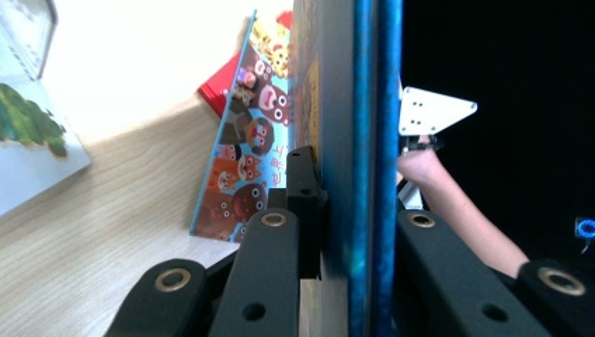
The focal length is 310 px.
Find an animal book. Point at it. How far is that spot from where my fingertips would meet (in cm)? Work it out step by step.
Where the fingertips would meet: pixel (324, 173), depth ≈ 11.2 cm
Animal book: pixel (246, 164), depth ≈ 34.2 cm
Ahead = object depth − fingertip depth = 34.2 − 11.2 = 23.0 cm
Right of the fingertips ≈ -6.7 cm
Down from the fingertips ≈ -0.6 cm
Total distance = √(ahead² + right² + down²) = √(23.0² + (-6.7)² + (-0.6)²) = 24.0 cm
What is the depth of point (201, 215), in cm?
30.7
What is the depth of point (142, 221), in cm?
28.8
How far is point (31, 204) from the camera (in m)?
0.234
